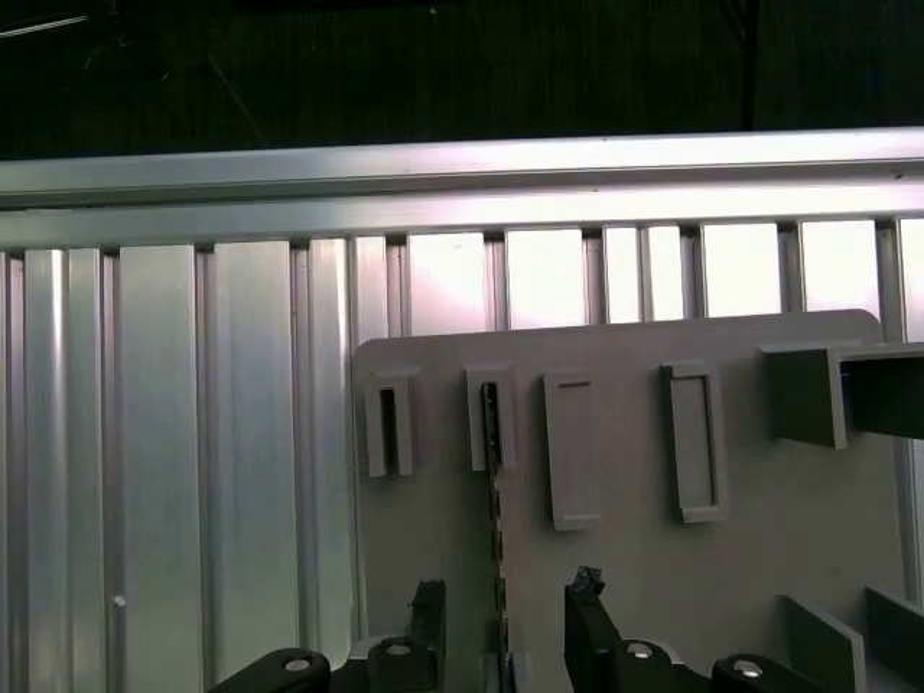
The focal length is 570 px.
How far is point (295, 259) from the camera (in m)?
0.233
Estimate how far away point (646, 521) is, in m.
0.221
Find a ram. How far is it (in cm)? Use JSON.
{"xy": [494, 493], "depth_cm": 20.6}
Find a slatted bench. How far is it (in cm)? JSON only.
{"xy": [175, 435], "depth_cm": 22.8}
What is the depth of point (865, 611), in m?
0.218
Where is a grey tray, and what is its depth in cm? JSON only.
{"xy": [809, 549], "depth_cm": 21.9}
